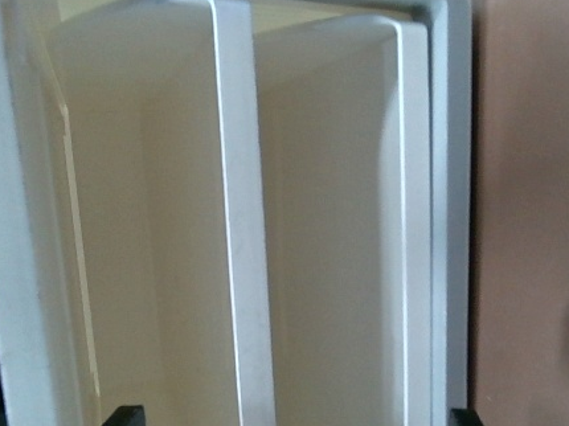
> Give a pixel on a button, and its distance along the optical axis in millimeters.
Button not found.
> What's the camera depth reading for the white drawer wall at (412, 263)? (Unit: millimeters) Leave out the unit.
192
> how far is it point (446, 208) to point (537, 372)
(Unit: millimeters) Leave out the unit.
66
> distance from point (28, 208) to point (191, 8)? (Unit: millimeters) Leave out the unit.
76
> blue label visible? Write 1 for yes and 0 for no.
0
